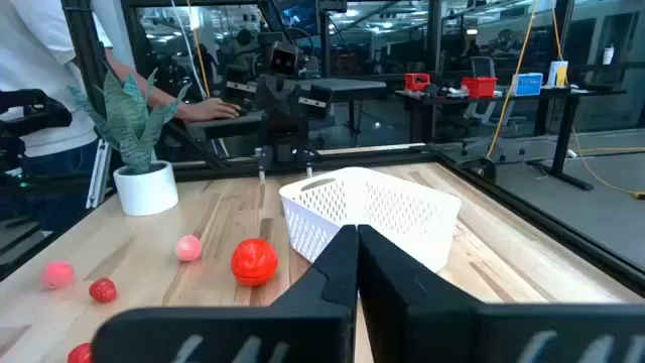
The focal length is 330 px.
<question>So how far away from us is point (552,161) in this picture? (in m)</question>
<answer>Roughly 3.1 m.</answer>
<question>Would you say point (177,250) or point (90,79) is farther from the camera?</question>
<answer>Looks like point (90,79).</answer>
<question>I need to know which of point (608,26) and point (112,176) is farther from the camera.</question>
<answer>Point (608,26) is the more distant one.</answer>
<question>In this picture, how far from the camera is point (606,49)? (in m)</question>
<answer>3.1 m from the camera.</answer>
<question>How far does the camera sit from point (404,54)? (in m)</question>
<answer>Its depth is about 3.1 m.</answer>
